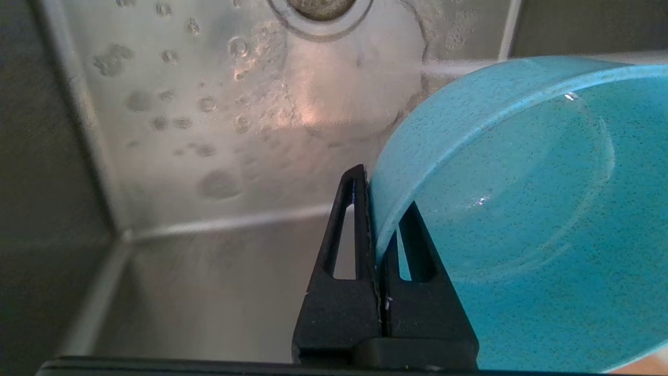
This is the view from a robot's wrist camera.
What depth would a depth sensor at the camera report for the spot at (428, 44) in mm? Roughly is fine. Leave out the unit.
392
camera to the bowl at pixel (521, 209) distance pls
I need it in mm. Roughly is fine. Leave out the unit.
152
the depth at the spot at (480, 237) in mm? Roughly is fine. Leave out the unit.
157
